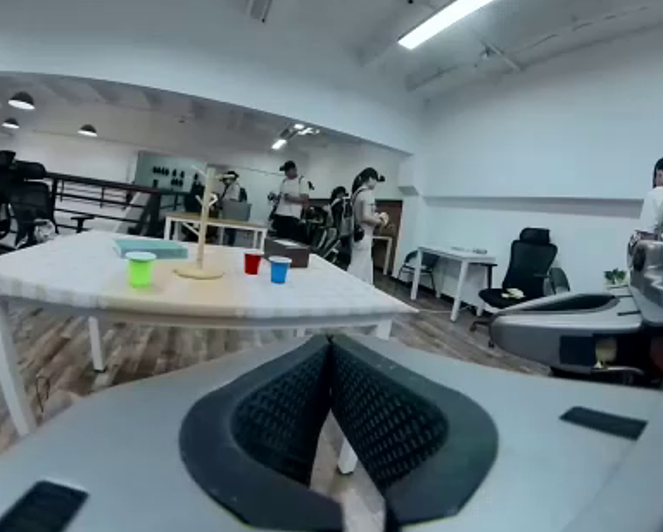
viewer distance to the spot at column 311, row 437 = 10 centimeters.
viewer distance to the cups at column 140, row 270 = 66 centimeters.
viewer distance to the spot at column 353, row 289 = 104 centimeters.
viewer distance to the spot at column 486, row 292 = 289 centimeters.
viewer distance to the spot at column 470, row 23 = 198 centimeters.
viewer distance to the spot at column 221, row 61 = 260 centimeters.
